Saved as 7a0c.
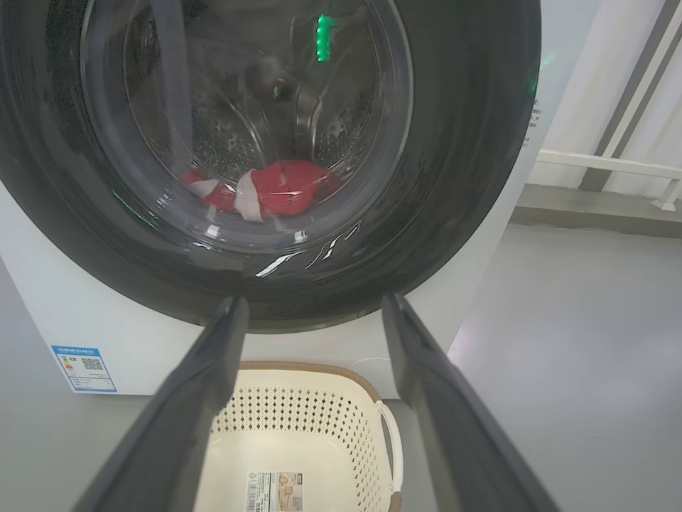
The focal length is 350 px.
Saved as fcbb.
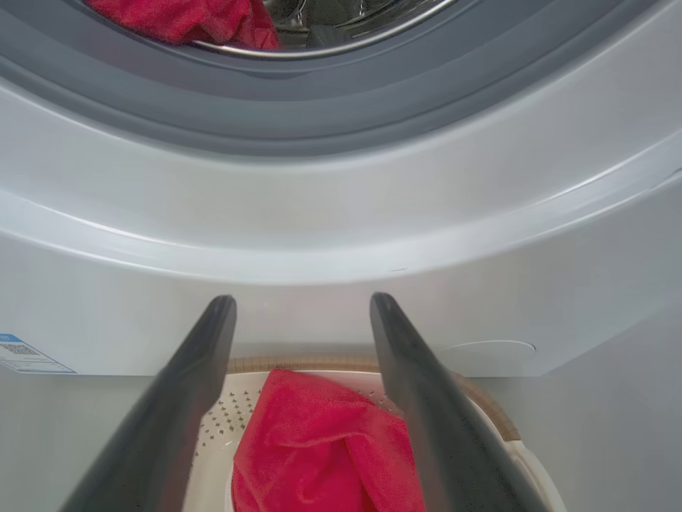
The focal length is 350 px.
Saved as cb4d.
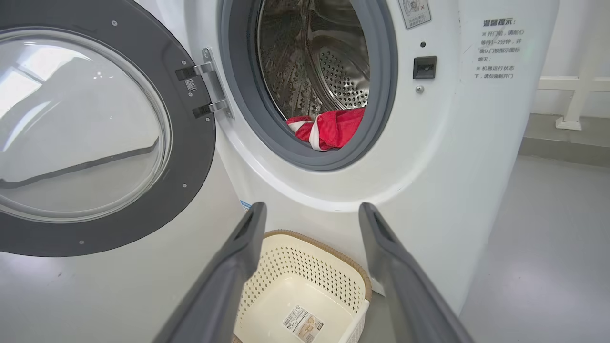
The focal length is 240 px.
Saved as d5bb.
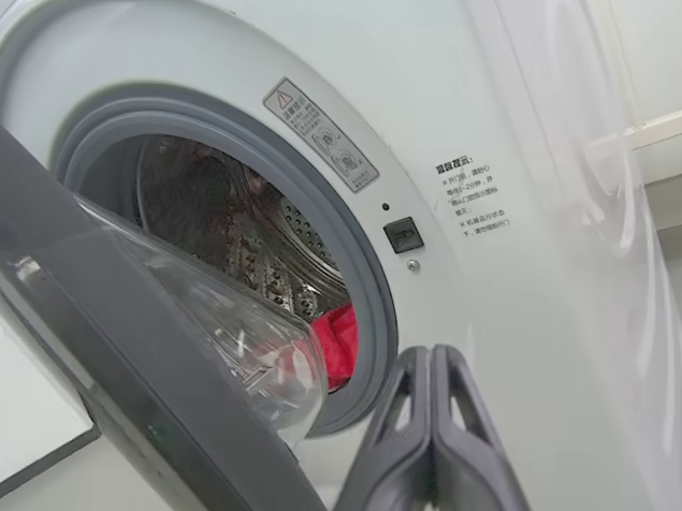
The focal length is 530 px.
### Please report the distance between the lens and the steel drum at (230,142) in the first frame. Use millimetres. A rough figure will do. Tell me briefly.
Close to 404 mm.

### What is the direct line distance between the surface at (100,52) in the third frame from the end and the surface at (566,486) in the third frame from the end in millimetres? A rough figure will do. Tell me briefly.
Close to 563 mm.

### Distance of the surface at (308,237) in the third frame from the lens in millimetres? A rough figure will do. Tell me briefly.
Depth: 555 mm.

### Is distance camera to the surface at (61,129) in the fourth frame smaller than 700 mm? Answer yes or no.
Yes.

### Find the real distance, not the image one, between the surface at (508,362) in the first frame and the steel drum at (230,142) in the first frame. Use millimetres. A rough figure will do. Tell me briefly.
The distance is about 682 mm.

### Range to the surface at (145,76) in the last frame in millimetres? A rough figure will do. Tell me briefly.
It's roughly 382 mm from the lens.

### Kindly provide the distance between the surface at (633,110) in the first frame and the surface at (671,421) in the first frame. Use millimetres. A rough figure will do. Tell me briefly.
Around 997 mm.

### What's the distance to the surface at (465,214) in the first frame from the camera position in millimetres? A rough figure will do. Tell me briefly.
342 mm from the camera.

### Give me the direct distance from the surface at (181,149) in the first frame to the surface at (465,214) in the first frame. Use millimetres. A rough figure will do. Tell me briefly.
329 mm

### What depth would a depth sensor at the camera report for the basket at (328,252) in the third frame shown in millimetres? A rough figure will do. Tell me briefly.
Depth: 480 mm.

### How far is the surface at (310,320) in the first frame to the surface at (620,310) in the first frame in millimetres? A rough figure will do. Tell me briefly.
Just about 907 mm.

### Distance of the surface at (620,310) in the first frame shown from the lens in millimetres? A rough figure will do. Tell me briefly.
About 916 mm from the camera.

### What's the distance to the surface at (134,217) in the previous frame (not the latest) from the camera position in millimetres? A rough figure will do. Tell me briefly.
Looks like 451 mm.

